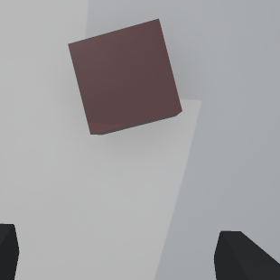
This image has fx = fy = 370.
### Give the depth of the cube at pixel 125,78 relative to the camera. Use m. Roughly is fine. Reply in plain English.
In camera coordinates, the cube at pixel 125,78 has a depth of 0.23m.

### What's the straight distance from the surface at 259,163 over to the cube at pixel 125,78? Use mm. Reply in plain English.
Measured in 3D, the distance from the surface at 259,163 to the cube at pixel 125,78 is 127mm.

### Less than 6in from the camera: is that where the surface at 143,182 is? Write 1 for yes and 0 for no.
0

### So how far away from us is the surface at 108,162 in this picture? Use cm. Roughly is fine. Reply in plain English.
The range from the camera to the surface at 108,162 is 29cm.

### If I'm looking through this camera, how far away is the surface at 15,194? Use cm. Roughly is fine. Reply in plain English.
The camera sees the surface at 15,194 at a depth of 29cm.

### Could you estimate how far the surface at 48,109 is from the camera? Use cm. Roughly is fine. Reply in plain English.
The surface at 48,109 appears at a camera distance of 29cm.

